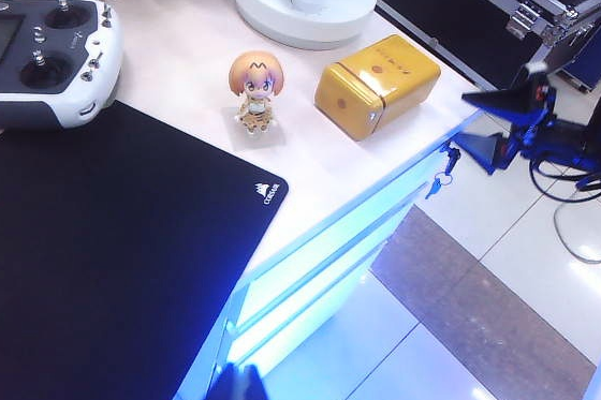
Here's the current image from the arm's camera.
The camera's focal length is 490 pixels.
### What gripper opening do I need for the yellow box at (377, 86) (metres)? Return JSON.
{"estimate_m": 0.093}

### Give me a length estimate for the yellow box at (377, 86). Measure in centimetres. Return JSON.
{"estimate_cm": 15.0}

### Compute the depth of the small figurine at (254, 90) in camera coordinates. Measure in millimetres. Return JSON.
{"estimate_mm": 487}

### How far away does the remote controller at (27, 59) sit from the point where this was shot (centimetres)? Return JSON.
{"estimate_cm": 47.0}

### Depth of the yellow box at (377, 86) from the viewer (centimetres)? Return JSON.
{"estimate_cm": 54.8}

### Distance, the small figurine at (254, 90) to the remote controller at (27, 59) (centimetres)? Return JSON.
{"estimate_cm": 21.9}

